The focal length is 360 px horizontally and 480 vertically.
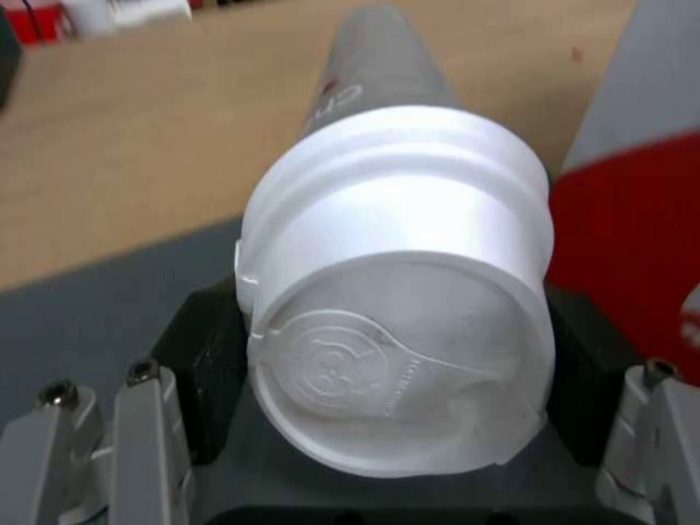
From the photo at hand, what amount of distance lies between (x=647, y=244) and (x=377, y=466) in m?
0.105

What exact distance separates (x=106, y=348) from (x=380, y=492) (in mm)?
141

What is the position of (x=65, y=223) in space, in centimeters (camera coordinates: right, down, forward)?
(-17.8, -1.9, 21.6)

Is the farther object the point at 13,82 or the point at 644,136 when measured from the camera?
the point at 13,82

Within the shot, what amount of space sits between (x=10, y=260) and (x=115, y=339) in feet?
0.291

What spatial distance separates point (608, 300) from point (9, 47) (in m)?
0.478

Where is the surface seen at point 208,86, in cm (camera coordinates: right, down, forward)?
(-12.1, -11.2, 29.4)

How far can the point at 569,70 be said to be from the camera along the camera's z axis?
29.1 cm

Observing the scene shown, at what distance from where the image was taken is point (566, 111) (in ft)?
0.857

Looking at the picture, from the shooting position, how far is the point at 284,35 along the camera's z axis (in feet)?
1.108

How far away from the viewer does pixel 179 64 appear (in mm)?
313

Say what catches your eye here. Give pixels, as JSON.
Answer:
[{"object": "white lidded cup", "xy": [397, 292]}]

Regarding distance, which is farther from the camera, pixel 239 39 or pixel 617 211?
pixel 239 39

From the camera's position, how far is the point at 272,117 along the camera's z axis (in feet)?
0.880

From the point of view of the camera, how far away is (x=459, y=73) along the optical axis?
0.293 m

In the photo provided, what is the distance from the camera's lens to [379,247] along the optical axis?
0.080 metres

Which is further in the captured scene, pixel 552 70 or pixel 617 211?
pixel 552 70

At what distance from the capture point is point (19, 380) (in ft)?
0.537
